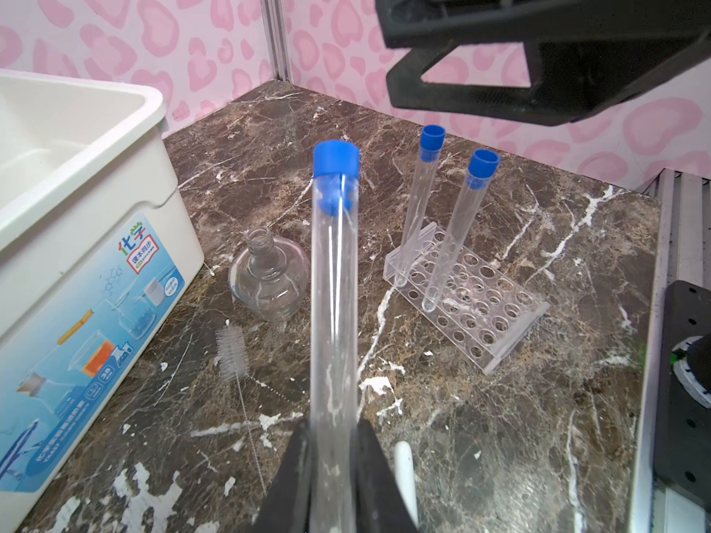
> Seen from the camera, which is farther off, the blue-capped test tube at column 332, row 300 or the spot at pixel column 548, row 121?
The spot at pixel column 548, row 121
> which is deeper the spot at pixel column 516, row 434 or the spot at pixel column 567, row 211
The spot at pixel column 567, row 211
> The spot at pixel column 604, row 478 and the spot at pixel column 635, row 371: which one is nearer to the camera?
The spot at pixel column 604, row 478
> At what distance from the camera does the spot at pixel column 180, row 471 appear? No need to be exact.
9 inches
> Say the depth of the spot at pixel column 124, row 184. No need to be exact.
8 inches
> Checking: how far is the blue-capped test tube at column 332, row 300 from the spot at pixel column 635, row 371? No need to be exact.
13 inches
